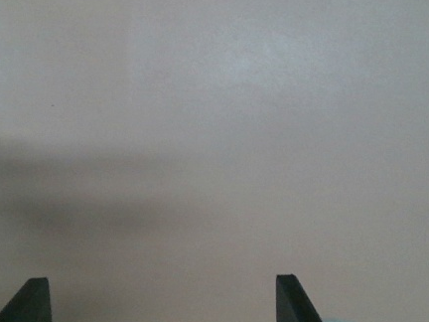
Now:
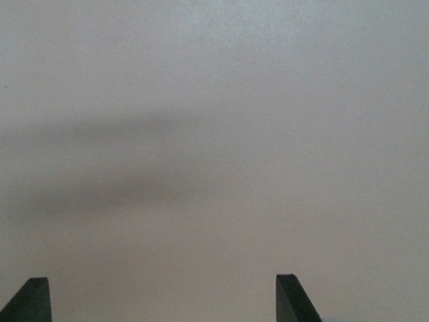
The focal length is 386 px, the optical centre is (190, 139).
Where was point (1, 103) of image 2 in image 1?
[45, 121]
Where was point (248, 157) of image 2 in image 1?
[277, 202]
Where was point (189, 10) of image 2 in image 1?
[238, 56]
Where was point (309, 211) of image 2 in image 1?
[331, 263]
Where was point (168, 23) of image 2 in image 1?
[217, 65]
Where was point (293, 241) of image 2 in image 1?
[312, 292]
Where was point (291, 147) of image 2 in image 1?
[320, 198]
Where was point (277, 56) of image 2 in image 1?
[316, 108]
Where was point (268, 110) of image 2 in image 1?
[302, 159]
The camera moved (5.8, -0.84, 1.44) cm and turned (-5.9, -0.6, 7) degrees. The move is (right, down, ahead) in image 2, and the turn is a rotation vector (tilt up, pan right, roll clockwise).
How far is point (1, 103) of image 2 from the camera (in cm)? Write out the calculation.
Match in image 1: (45, 121)
Lens distortion: small
Without the rotation = (45, 121) rotated by (5.9, 0.6, -7) degrees = (45, 99)
Shift in x = 45 - 1 = 44 px
Pixels from centre = 45 - 190 = -145 px
Depth = (focal length * move right - pixels from centre * move ahead) / shift = (386 * 5.8 - (-145) * 1.44) / 44 = (2238.8 - (-208.8)) / 44 = 2447.6 / 44 = 55.6 cm
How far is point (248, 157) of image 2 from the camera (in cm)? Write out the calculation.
Match in image 1: (277, 202)
Lens distortion: small
Without the rotation = (277, 202) rotated by (5.9, 0.6, -7) degrees = (285, 151)
Shift in x = 285 - 248 = 37 px
Pixels from centre = 285 - 190 = 95 px
Depth = (focal length * move right - pixels from centre * move ahead) / shift = (386 * 5.8 - 95 * 1.44) / 37 = (2238.8 - 136.8) / 37 = 2102 / 37 = 56.8 cm
